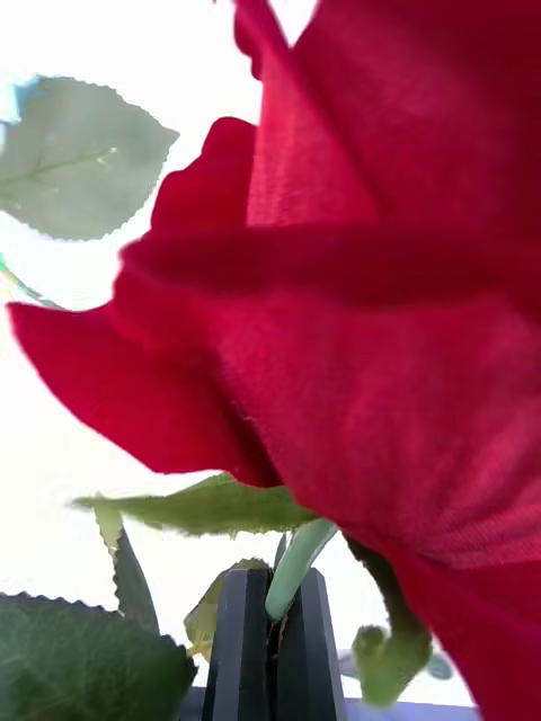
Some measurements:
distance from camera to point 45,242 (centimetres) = 28.7
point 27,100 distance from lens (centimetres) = 25.9
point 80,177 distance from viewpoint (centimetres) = 27.3
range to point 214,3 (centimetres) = 23.9
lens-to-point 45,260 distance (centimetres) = 29.1
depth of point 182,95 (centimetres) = 25.5
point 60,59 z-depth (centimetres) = 25.1
